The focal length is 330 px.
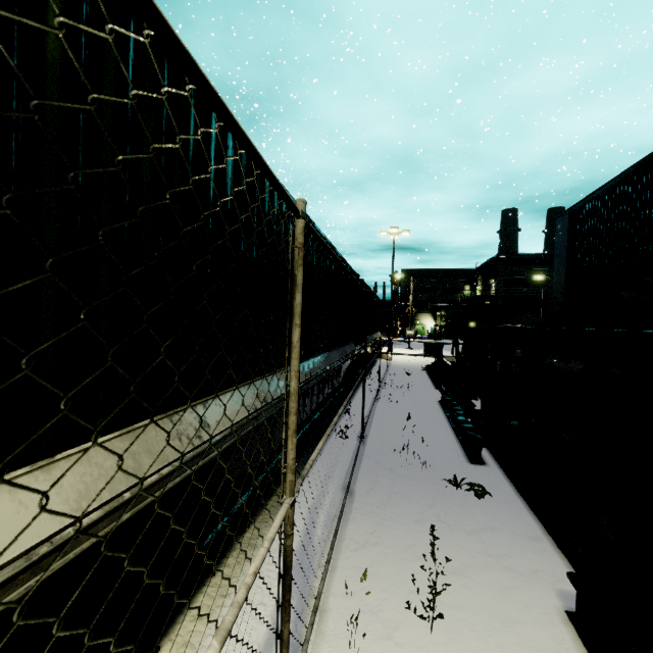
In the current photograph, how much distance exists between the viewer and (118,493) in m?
1.62

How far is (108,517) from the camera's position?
5.09 ft

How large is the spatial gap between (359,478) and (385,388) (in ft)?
21.9

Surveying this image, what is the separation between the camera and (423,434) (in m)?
7.52

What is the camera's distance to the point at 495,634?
2.68 meters

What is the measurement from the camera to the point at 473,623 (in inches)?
109

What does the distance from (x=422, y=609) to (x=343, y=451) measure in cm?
319

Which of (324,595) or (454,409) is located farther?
(454,409)

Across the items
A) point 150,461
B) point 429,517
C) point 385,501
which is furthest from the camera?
point 385,501

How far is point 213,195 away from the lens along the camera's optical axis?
2746 mm

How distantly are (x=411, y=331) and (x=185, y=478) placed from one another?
29.4 m

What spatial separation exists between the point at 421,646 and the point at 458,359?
15.0m

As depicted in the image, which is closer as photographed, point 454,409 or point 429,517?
point 429,517

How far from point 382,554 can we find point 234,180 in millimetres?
4152

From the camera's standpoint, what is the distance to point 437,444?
6898mm

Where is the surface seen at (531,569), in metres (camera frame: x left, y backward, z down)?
(-2.13, -3.41, 2.54)

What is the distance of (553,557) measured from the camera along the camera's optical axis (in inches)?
142

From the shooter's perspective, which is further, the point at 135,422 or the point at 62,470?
the point at 135,422

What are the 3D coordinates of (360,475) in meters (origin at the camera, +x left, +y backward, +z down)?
(-0.56, -5.34, 2.44)

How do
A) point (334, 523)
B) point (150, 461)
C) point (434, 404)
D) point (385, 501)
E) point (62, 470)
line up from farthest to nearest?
point (434, 404)
point (385, 501)
point (334, 523)
point (150, 461)
point (62, 470)

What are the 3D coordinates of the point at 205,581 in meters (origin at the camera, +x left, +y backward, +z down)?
(1.05, -2.83, 2.21)

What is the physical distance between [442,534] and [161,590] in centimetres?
409

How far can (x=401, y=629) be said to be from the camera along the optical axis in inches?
106
